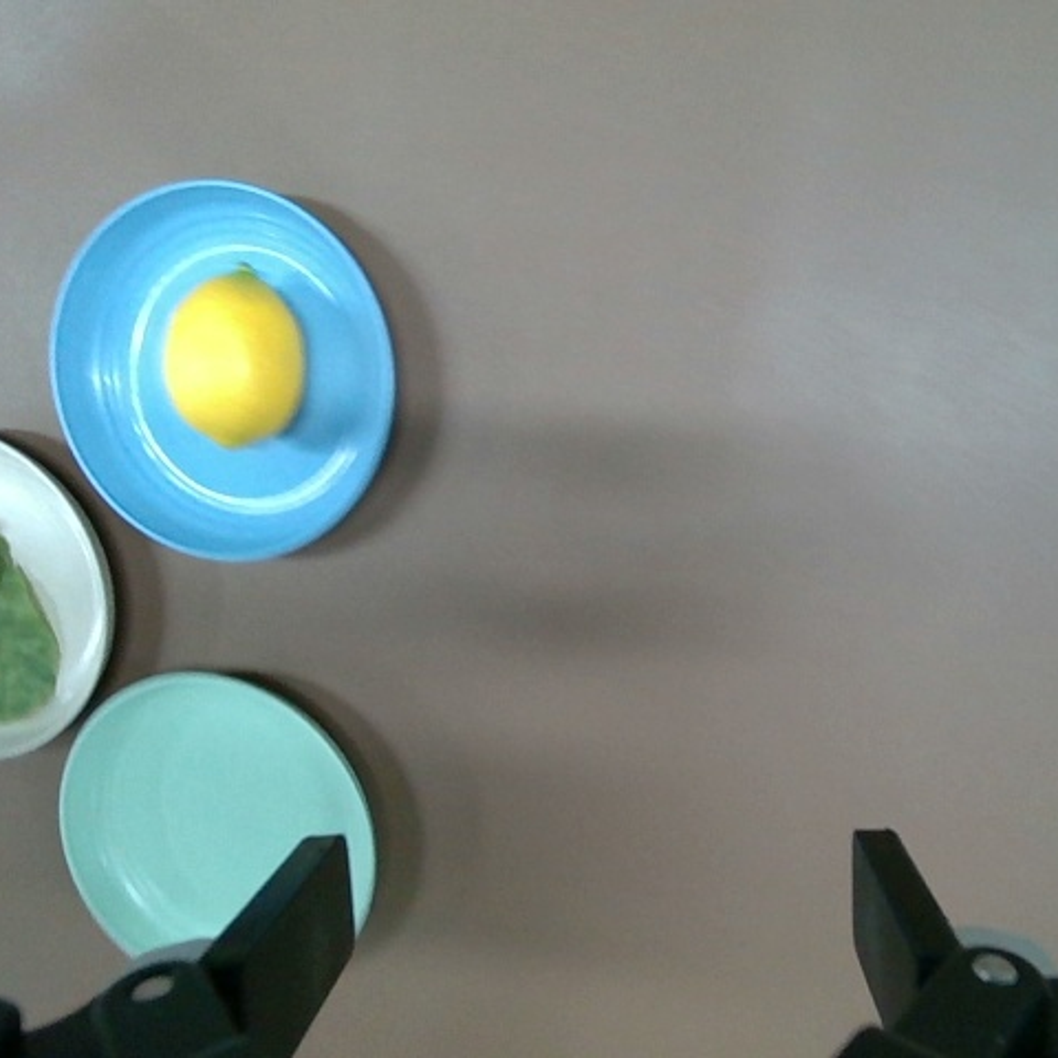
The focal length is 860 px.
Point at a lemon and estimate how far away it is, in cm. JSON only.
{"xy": [236, 362], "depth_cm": 41.2}
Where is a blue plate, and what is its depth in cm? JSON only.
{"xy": [254, 501], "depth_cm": 47.3}
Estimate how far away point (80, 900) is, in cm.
54.2
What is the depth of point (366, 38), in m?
0.437
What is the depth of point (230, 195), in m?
0.438
